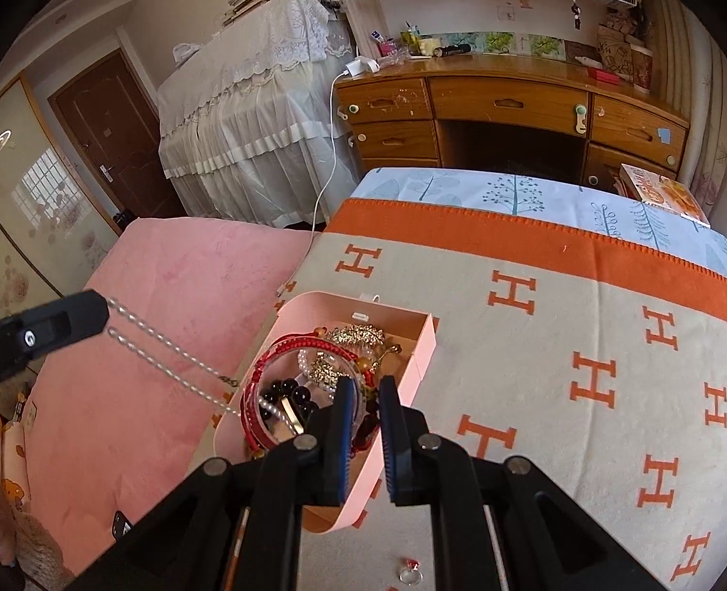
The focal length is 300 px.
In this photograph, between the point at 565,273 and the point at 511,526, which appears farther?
the point at 565,273

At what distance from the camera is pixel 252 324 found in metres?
0.51

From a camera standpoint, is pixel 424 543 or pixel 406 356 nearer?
pixel 424 543

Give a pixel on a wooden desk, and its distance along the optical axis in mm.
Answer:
(508,102), 641 mm

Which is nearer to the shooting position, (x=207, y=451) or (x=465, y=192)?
(x=207, y=451)

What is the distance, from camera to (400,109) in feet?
2.74

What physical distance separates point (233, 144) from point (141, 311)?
910mm

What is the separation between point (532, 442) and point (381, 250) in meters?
0.25

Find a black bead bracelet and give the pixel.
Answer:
[287, 393]

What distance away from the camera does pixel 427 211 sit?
1.174 feet

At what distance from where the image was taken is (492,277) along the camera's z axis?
0.895ft

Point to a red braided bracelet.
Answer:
(301, 345)

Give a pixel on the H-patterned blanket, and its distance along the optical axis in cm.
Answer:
[532,361], 21.0 cm

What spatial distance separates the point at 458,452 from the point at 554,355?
19.1cm

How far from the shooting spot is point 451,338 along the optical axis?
9.74 inches

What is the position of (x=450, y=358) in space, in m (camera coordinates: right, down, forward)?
(0.074, 0.053, 0.236)

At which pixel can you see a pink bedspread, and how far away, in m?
(148,337), 0.590 m

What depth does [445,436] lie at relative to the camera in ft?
0.65

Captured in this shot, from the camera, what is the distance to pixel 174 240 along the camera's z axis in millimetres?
872

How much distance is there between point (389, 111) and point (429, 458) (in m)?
1.04

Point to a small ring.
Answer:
(407, 573)

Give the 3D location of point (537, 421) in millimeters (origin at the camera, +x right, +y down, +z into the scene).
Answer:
(133, 94, 181)

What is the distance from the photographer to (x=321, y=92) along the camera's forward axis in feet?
3.08
